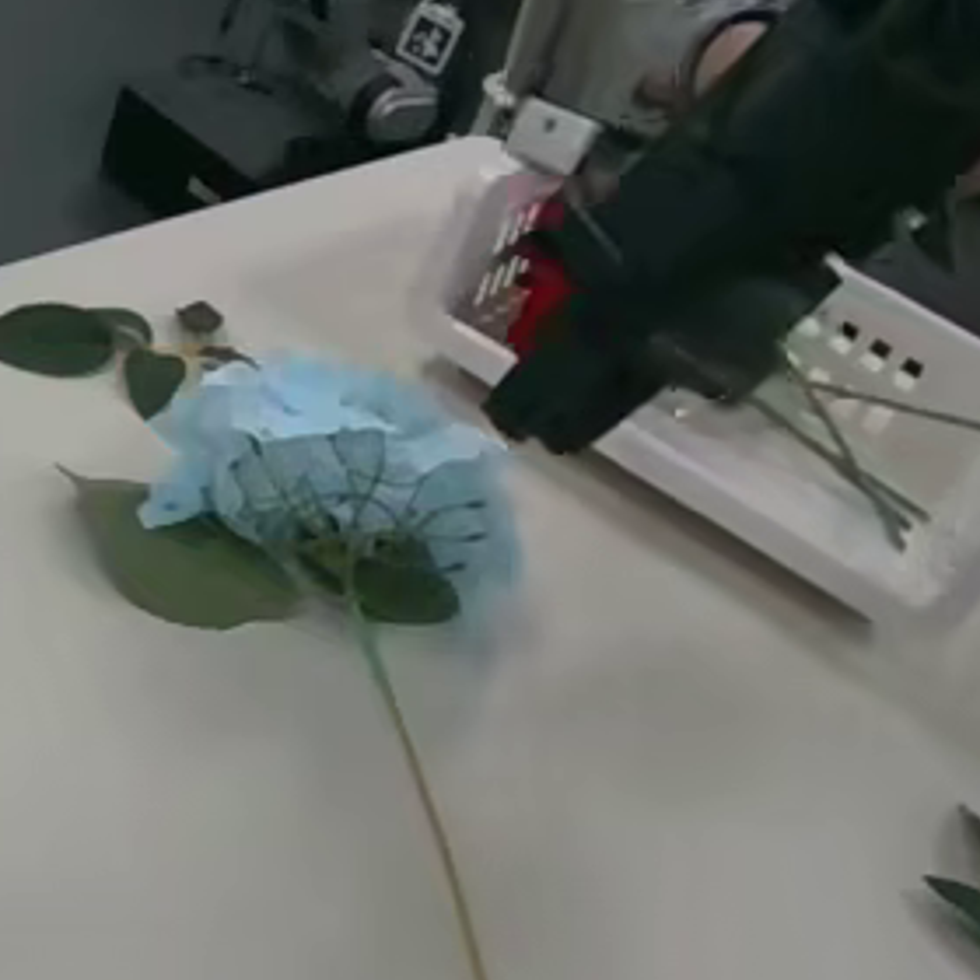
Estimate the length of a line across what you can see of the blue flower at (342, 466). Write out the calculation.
Real span: about 7.7 cm
Opposite edges: (325, 547), (364, 373)
Span in the image = sqrt((364 - 325)^2 + (547 - 373)^2) = 178 px
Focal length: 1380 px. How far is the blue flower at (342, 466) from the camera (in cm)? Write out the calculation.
Depth = focal length * real span / span in the image = 1380 * 7.7 / 178 = 59.7 cm
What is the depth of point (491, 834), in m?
0.53
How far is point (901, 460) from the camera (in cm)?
94.9
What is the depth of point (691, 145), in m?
0.47
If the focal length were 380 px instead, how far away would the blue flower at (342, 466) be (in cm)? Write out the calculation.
Depth = focal length * real span / span in the image = 380 * 7.7 / 178 = 16.4 cm
